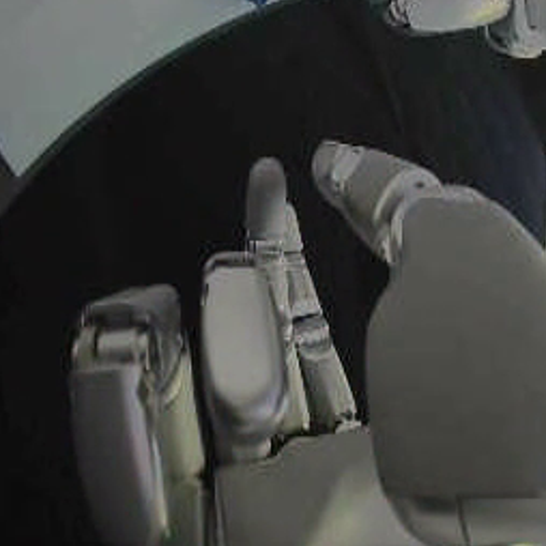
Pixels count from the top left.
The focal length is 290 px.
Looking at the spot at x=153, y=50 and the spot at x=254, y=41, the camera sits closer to the spot at x=153, y=50.
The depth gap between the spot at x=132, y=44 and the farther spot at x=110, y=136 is 3.8 centimetres.
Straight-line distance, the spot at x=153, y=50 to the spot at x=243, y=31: 11.7 centimetres.
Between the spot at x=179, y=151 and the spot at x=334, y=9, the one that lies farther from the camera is the spot at x=334, y=9.
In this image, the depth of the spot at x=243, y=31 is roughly 28.8 centimetres.
